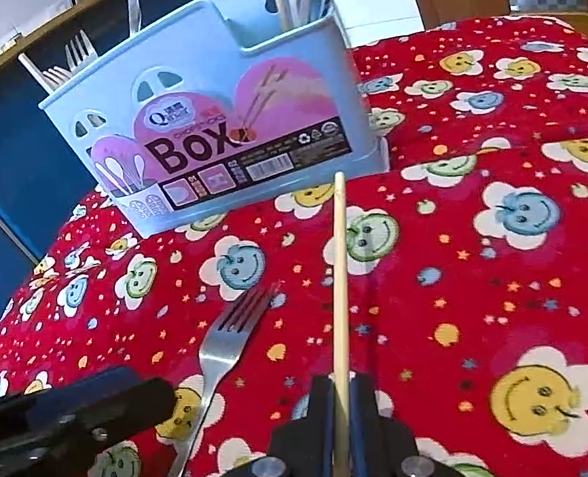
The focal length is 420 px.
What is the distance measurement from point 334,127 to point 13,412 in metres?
0.219

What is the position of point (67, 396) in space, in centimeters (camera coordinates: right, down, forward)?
(-10.5, 6.8, 15.9)

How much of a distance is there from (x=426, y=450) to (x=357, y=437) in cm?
4.3

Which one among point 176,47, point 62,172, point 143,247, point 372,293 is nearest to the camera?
point 372,293

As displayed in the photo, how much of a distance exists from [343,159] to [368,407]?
165 millimetres

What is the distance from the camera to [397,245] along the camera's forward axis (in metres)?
0.184

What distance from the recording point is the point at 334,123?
22.3 cm

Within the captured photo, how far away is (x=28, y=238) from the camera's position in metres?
0.615

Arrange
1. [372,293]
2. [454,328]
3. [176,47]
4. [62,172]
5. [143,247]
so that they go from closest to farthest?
[454,328]
[372,293]
[176,47]
[143,247]
[62,172]

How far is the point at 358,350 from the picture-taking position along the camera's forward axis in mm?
158

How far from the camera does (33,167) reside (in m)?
0.613

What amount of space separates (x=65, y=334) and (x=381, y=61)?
1.188 ft

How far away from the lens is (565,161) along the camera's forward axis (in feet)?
0.559

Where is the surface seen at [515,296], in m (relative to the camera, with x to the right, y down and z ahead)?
(0.083, 0.020, 0.140)

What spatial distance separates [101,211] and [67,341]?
17.9 centimetres

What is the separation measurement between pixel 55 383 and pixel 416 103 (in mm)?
328

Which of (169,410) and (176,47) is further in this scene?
(176,47)

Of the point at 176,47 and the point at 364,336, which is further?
the point at 176,47

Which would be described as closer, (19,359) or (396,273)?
(396,273)

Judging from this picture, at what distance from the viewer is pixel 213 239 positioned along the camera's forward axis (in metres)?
0.246

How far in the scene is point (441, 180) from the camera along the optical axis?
0.635 ft

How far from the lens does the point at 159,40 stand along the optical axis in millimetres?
192

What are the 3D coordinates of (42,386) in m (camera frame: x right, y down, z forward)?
(-0.178, 0.096, 0.238)
